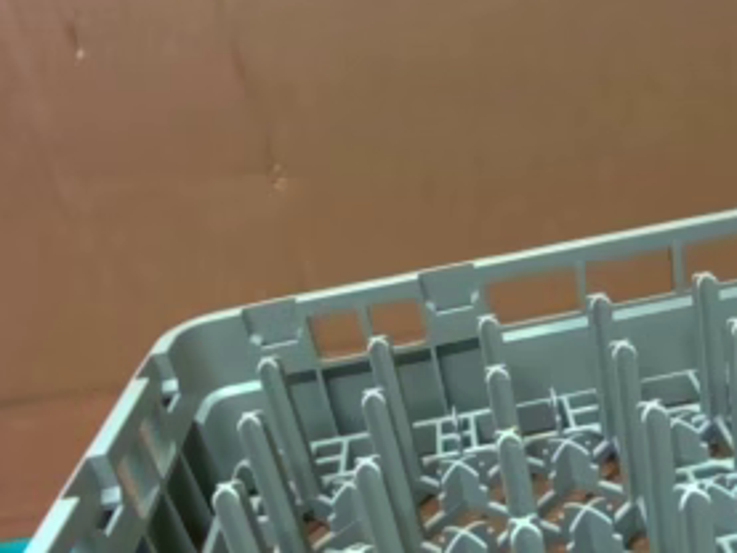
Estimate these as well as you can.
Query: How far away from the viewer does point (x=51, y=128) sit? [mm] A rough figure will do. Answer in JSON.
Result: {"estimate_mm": 619}
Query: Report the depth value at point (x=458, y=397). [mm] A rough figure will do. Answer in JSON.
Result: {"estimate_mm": 467}
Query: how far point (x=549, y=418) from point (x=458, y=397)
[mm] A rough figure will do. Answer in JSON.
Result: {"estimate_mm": 51}
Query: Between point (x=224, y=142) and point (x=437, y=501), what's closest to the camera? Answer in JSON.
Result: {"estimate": "point (x=437, y=501)"}
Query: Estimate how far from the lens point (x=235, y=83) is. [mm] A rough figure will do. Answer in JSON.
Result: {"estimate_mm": 594}
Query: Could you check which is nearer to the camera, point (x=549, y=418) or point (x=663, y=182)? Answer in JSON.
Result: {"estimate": "point (x=549, y=418)"}
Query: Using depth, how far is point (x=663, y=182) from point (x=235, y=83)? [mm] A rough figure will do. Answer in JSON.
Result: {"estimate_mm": 294}
